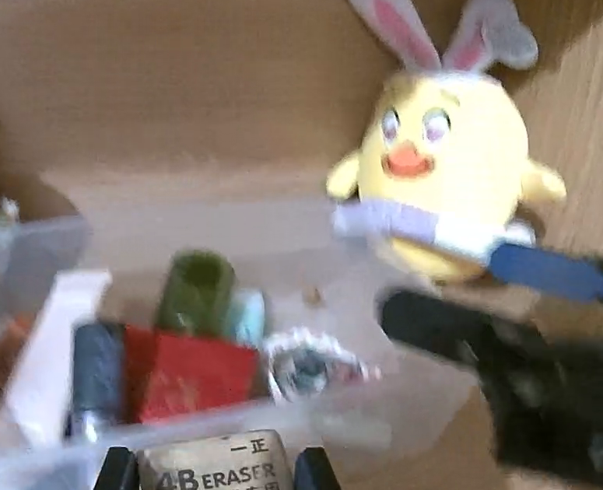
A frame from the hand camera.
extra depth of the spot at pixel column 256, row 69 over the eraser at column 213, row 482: 0.264 metres
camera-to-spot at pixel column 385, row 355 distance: 0.284 metres
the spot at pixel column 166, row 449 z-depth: 0.119 metres
